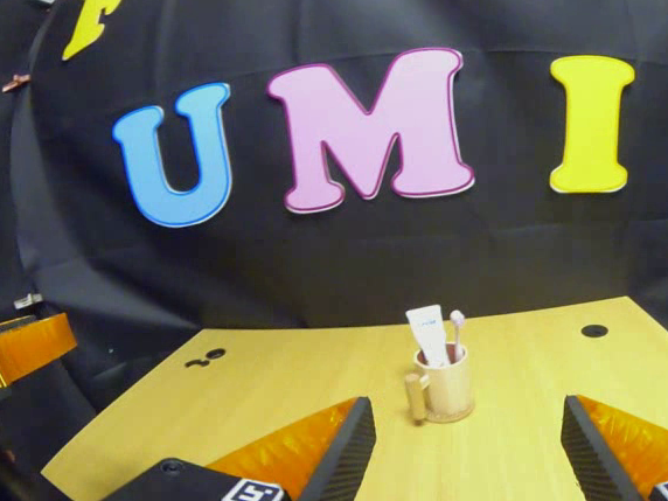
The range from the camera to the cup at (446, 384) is 48.7 centimeters.
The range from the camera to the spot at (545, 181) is 62.3 centimeters.
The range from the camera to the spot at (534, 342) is 62.8 centimeters.
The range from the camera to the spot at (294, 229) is 77.4 centimeters.
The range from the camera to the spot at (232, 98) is 68.9 centimeters.
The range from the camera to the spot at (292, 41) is 62.4 centimeters.
